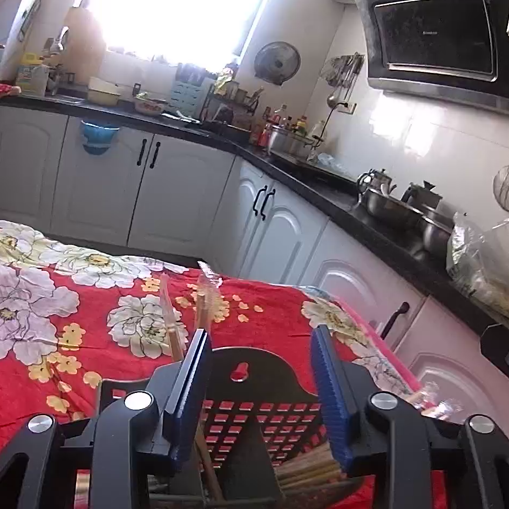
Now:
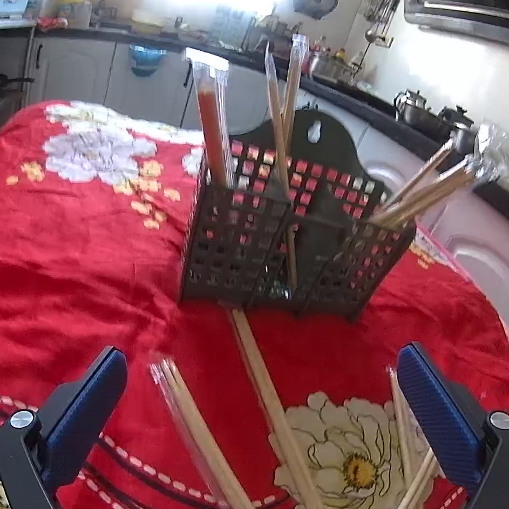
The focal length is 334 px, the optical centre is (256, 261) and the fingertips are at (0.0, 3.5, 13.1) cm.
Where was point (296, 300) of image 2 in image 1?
out of view
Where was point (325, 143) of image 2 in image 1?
[255, 380]
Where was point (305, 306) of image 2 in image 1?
out of view
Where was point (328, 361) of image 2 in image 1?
out of view
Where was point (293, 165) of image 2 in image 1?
[216, 407]
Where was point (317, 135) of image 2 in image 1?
[243, 377]
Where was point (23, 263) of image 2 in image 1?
out of view
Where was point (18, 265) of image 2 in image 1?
out of view
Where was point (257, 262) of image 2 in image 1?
out of view
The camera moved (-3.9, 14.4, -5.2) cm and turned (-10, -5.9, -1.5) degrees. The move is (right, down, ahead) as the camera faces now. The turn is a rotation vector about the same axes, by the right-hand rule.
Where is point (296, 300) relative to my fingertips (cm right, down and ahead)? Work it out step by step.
In image 1: out of view, so can't triangulate
Depth ≈ 28.7 cm
Right of the camera = (x - centre x) * depth / focal length = (296 - 256) * 28.7 / 334 = 3.4 cm
Down from the camera = (y - centre y) * depth / focal length = (300 - 261) * 28.7 / 334 = 3.4 cm
Offset = (right, down, depth) - fingertips = (3.4, 3.4, 28.7) - (0.0, 3.5, 13.1) = (3.4, -0.1, 15.6) cm
If I closed now, would that point be between the fingertips? no
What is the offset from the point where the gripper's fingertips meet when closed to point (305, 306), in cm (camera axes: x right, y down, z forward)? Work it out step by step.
In image 1: out of view, so can't triangulate
Depth ≈ 28.7 cm
Right of the camera ≈ 4.3 cm
Down from the camera ≈ 4.0 cm
Offset = (right, down, depth) - fingertips = (4.3, 4.0, 28.7) - (0.0, 3.5, 13.1) = (4.3, 0.5, 15.6) cm
If I closed now, would that point be between the fingertips? no
